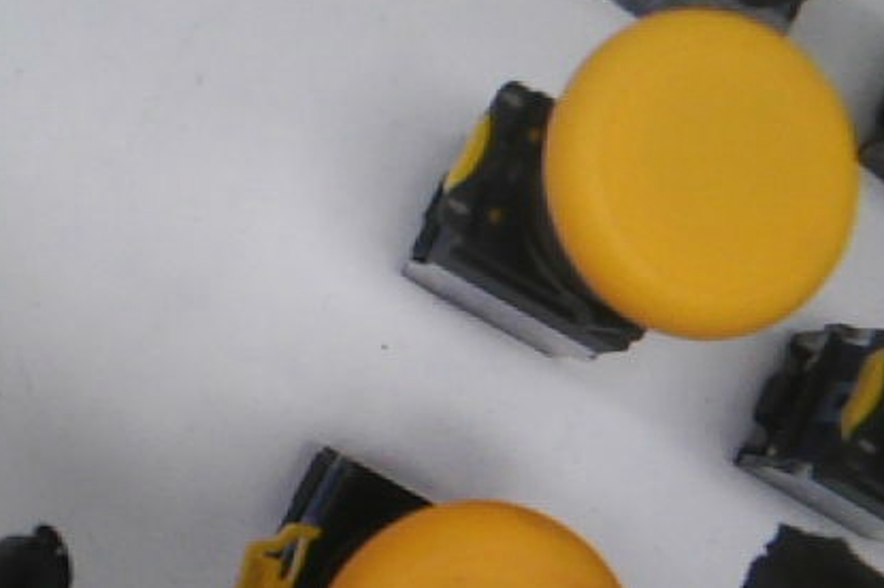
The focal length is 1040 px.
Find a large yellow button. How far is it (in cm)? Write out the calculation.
Position in the image: (701, 173)
Endpoints: (587, 60), (816, 289)
Span in pixels = sqrt((816 - 587)^2 + (289 - 60)^2) = 324 px
Physical span: about 3.8 cm
Depth = focal length * physical span / span in pixels = 1040 * 3.8 / 324 = 12.2 cm
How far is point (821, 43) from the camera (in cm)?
20.9
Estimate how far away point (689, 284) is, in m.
0.119
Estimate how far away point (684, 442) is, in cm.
20.0
